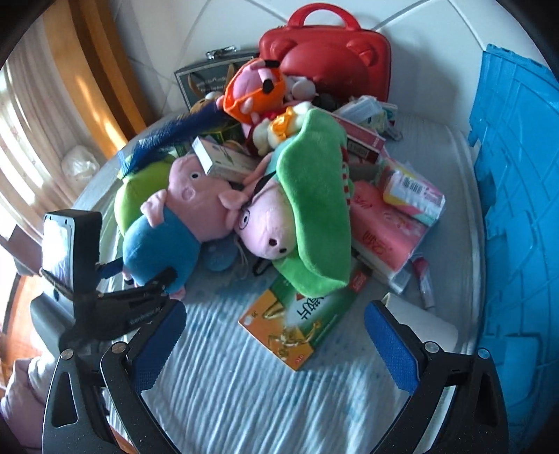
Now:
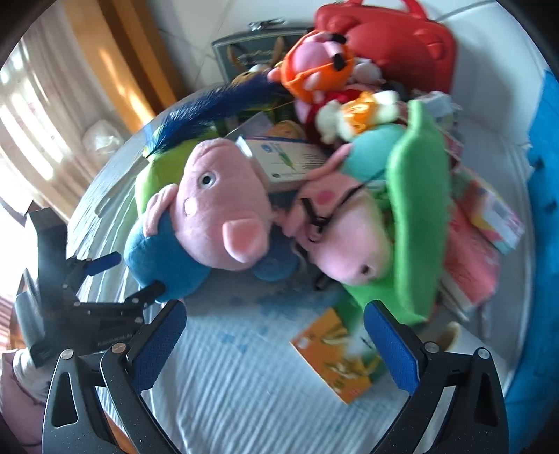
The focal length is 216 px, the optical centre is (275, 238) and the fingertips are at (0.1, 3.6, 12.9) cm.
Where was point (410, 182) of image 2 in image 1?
[297, 173]
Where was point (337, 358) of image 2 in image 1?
[277, 330]
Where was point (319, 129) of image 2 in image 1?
[256, 143]
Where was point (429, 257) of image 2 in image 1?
[328, 230]
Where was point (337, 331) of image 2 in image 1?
[275, 307]
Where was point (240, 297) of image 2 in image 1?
[203, 290]
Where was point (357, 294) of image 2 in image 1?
[285, 272]
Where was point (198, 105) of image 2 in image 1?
[161, 133]
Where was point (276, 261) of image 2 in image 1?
[221, 254]
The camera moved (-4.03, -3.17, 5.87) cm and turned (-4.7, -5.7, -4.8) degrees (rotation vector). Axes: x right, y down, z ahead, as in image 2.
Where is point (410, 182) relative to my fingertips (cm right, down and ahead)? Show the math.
In image 1: (297, 173)
Lens distortion: too large to triangulate
Depth ≈ 11.7 cm
Right of the camera ≈ 8.8 cm
Down from the camera ≈ -3.6 cm
From the fingertips = (right, down, depth) - fingertips = (8.8, -3.6, 11.7) - (0.1, 3.6, 12.9) = (8.7, -7.2, -1.2) cm
Between the fingers? no
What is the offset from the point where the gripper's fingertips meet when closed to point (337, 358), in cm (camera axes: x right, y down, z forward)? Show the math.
In image 1: (277, 330)
Lens distortion: too large to triangulate
Depth ≈ 16.3 cm
Right of the camera ≈ 5.4 cm
Down from the camera ≈ 10.6 cm
From the fingertips = (right, down, depth) - fingertips = (5.4, 10.6, 16.3) - (0.1, 3.6, 12.9) = (5.3, 7.0, 3.4) cm
Between the fingers? no
